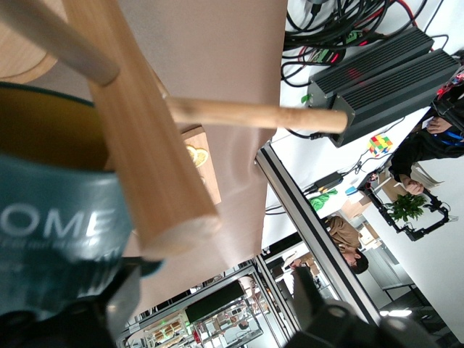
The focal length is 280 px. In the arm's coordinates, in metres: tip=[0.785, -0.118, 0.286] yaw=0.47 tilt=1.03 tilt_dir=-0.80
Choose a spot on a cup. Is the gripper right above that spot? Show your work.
Cup: at (67, 225)
Where the gripper would land: (99, 24)
Error right in the picture: about -0.038 m
Error up in the picture: about 0.081 m (measured parallel to the ground, though from here the point appears below the landing spot)
Picture right, in the arm's axes = (cos(yaw), sin(yaw)) = (cos(0.47), sin(0.47)) = (0.892, 0.453)
Picture up, in the arm's axes = (-sin(yaw), cos(yaw)) = (-0.453, 0.892)
Move = error right * picture right + error up * picture up = -0.038 * (0.892, 0.453) + 0.081 * (-0.453, 0.892) = (-0.071, 0.055) m
New position = tip + move = (0.785, -0.118) + (-0.071, 0.055) = (0.714, -0.063) m
Distance to move = sqrt((-0.071)^2 + 0.055^2) = 0.090 m
Lined up (within 0.02 m)? 0.090 >= 0.02, so no
